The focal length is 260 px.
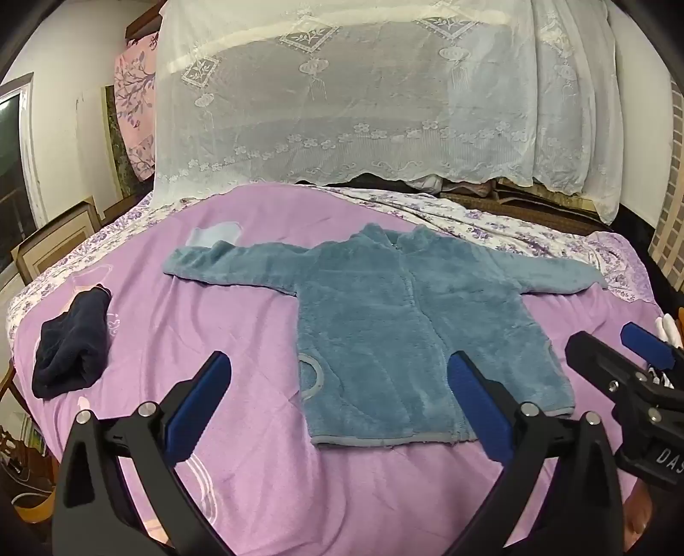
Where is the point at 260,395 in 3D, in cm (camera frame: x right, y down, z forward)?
(-8.7, 12.4, 25.8)

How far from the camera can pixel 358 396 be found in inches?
9.95

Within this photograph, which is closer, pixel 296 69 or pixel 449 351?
pixel 449 351

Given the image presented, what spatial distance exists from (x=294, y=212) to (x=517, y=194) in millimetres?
700

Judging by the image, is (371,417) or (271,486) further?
(371,417)

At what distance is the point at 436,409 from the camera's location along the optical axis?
229 millimetres

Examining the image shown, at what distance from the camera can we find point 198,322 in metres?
0.349

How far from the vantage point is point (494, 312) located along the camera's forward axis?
0.343 meters

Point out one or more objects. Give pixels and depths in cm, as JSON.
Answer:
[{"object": "purple blanket", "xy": [204, 320], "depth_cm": 35.1}]

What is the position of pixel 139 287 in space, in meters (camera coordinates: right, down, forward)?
(-0.404, 0.012, 0.417)

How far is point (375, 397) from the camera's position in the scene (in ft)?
0.818

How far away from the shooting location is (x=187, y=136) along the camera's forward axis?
2.721 ft

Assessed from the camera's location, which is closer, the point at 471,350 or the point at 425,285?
the point at 471,350

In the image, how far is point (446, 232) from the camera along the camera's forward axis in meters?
0.583

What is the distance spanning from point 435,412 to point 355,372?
98 mm

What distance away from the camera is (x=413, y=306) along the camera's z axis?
14.38 inches

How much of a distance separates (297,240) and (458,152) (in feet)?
1.849

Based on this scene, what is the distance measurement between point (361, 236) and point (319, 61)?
0.651 metres
